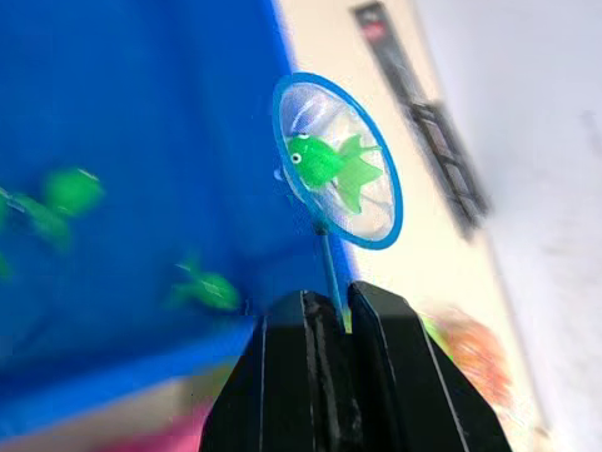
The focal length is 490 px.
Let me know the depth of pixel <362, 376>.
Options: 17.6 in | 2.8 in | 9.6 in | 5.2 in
2.8 in

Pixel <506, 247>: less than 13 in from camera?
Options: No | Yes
No

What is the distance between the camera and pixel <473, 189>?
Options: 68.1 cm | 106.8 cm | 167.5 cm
68.1 cm

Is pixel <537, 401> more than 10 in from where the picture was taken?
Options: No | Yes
Yes

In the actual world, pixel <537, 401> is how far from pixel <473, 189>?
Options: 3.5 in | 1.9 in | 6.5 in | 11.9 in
11.9 in

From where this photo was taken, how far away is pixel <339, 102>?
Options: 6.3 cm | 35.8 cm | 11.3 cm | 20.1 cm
20.1 cm

